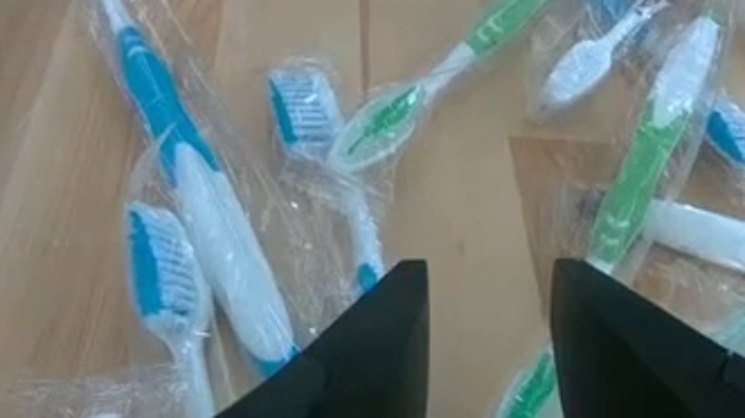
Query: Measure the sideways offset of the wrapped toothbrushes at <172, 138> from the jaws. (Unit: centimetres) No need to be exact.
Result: left 8 centimetres
